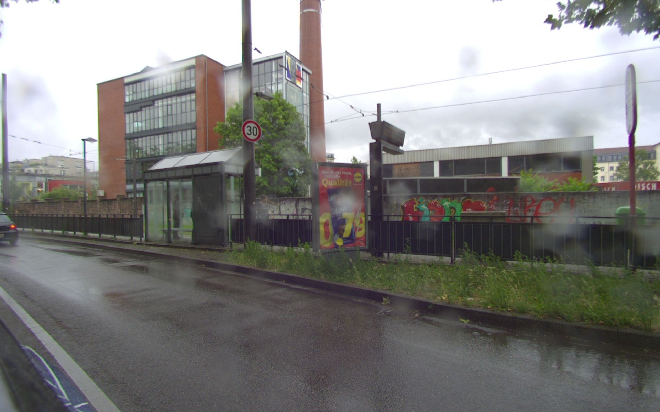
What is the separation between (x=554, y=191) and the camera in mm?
16114

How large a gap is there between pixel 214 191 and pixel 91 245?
6.97 m

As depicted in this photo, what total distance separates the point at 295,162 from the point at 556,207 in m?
22.6

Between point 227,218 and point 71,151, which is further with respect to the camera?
point 71,151

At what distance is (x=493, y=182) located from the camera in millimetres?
19327

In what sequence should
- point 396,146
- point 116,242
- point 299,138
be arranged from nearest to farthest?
point 396,146
point 116,242
point 299,138

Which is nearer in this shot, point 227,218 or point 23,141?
point 227,218

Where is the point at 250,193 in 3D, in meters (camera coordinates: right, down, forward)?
(-6.83, -1.07, 31.61)

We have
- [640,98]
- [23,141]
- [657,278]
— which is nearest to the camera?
[657,278]

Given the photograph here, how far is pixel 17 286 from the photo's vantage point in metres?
6.89

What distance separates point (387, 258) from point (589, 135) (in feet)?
60.1

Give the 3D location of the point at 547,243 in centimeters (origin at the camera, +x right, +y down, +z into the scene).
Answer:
(413, 71, 637)

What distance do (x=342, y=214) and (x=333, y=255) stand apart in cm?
94

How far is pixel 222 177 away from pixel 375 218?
16.6 ft

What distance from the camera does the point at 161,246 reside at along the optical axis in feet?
38.8

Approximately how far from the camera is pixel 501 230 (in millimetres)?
6725

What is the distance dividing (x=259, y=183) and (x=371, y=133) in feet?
78.1

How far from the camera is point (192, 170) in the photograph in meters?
11.2

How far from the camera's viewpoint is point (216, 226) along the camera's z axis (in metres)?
10.7

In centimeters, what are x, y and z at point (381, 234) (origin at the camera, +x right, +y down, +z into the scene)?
(131, 67, 793)

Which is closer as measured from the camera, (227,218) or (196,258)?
(196,258)

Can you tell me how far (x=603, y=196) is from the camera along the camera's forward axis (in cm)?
1497

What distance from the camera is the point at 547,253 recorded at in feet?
20.9
